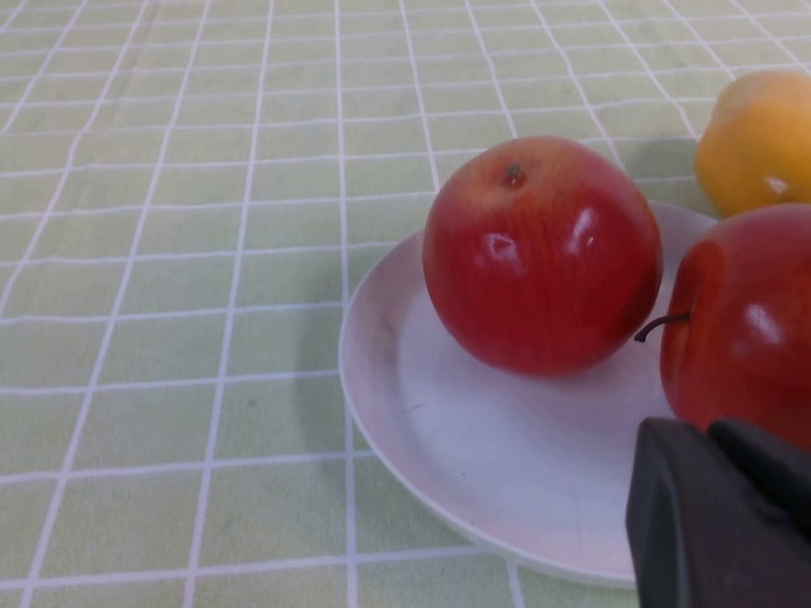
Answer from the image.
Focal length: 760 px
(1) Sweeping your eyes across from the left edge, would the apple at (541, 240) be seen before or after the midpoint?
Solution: after
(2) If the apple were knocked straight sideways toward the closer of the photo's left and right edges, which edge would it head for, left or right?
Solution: right
